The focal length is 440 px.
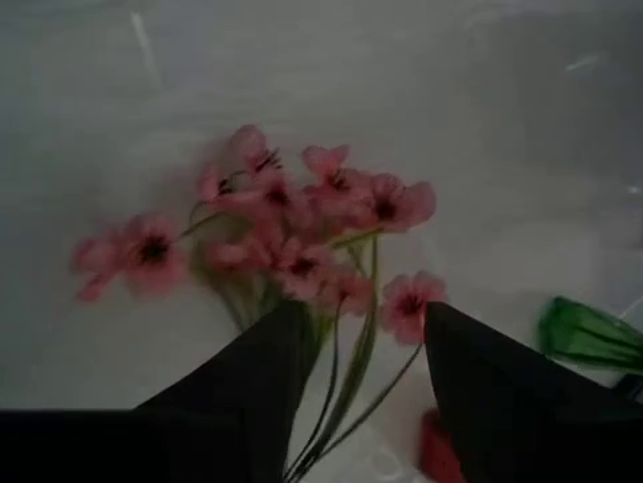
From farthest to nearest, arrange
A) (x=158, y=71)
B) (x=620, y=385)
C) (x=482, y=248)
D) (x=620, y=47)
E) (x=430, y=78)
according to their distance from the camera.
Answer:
1. (x=620, y=385)
2. (x=620, y=47)
3. (x=482, y=248)
4. (x=430, y=78)
5. (x=158, y=71)

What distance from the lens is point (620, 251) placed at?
0.465m

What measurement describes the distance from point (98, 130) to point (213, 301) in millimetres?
96

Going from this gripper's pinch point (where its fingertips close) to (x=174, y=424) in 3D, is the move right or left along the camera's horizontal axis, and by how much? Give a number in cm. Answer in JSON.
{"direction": "left", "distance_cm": 2.4}

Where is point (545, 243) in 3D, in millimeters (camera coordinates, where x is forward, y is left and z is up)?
(384, -199, -2)

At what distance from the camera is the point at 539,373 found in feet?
0.223

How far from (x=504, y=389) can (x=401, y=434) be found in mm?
282

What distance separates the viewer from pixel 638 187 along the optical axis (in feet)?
1.514

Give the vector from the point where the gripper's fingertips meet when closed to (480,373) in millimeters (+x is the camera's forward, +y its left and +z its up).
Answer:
(-32, -17, -4)

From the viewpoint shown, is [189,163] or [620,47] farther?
[620,47]

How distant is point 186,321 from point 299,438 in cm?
11.1

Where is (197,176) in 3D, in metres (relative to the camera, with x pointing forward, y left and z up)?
(0.209, 0.059, 0.031)

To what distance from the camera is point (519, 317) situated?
1.248 ft

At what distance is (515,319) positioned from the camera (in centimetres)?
37.9

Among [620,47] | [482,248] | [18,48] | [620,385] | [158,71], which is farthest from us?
[620,385]

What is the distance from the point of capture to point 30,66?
0.167 metres

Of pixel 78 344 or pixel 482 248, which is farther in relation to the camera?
pixel 482 248

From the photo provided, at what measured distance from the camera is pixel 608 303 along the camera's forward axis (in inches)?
18.54

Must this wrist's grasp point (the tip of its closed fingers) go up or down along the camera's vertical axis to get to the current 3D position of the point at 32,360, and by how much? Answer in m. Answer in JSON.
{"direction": "down", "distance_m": 0.032}

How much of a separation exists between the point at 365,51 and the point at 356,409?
226 millimetres

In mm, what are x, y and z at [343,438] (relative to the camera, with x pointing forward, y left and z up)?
(292, -15, -132)

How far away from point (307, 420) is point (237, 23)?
227 mm

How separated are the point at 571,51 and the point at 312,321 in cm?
31.3

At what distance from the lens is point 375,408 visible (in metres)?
0.303

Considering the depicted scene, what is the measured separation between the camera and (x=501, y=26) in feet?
0.999

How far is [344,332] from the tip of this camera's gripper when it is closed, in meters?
0.166

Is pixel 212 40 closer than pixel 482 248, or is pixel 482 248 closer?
pixel 212 40
